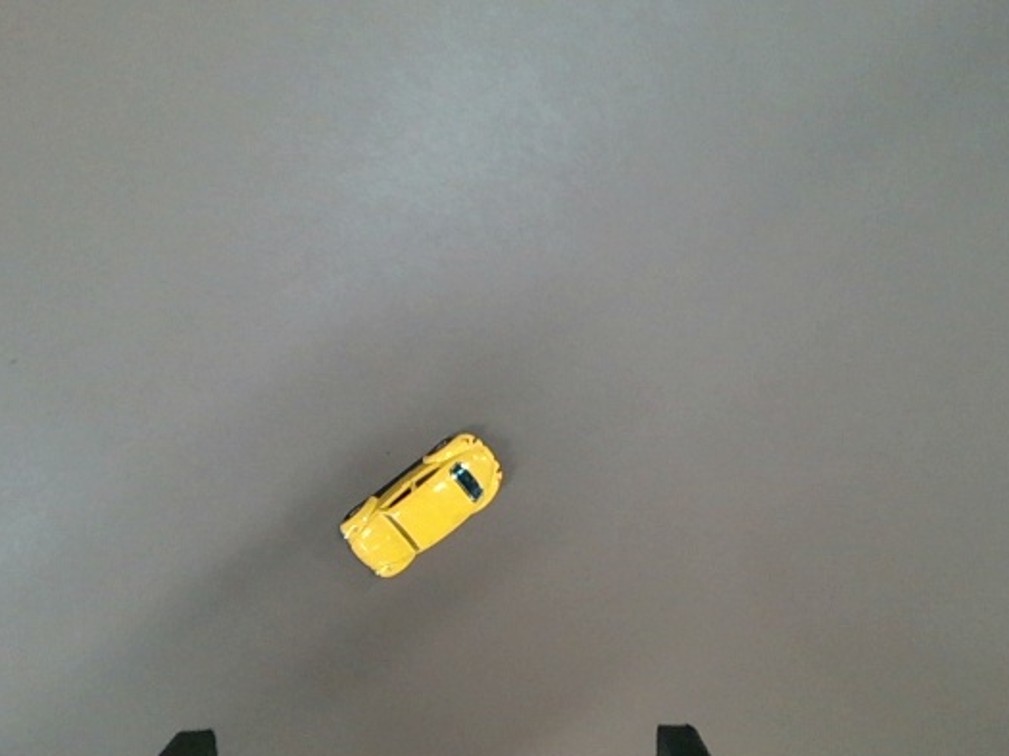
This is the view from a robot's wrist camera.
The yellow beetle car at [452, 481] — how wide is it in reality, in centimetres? 4.7 cm.
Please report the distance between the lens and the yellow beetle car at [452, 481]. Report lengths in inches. 17.9 in.
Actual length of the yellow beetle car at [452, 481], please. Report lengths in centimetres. 10.6 cm.
